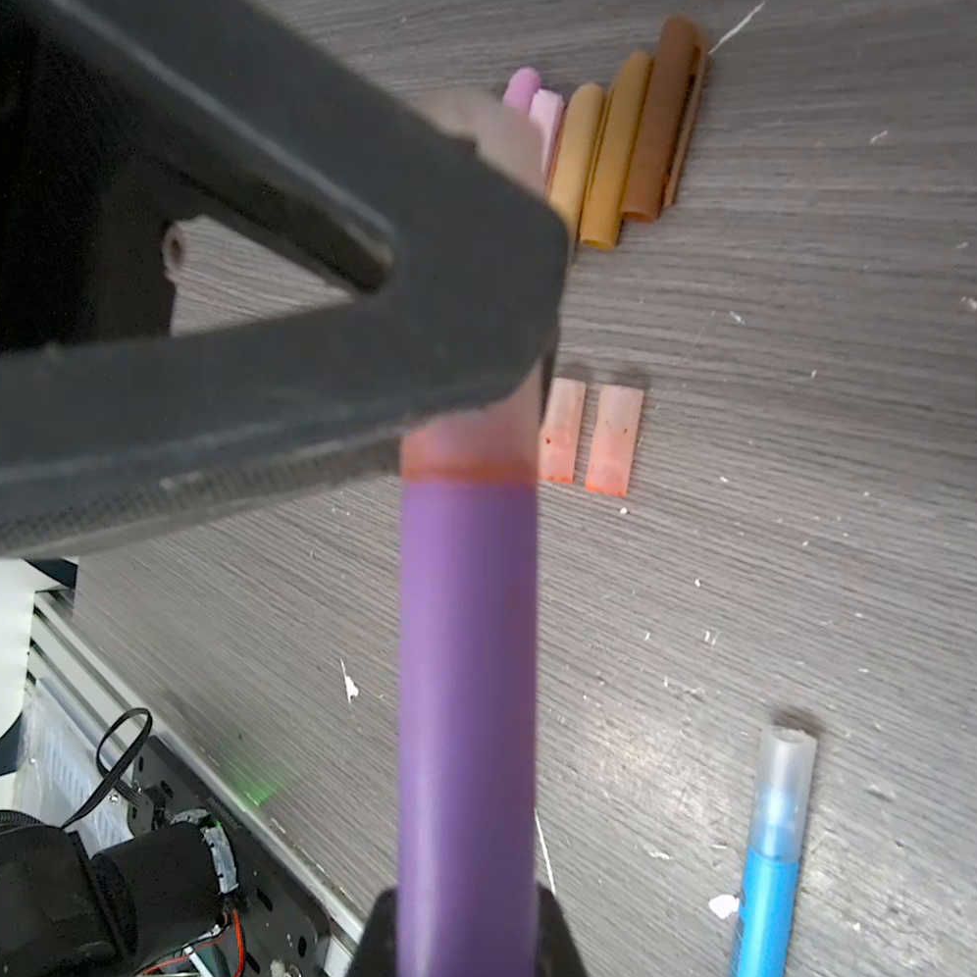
Query: Lateral shift needed to align the end effector with the blue pen at <789, 748> (centimeters)? A rough figure will do.
Result: 10 cm right
Query: Along the line the hand is pointing, how far ahead of the fingertips does the blue pen at <789, 748> lie (centimeters)? A rough figure will do.
Result: 9 cm
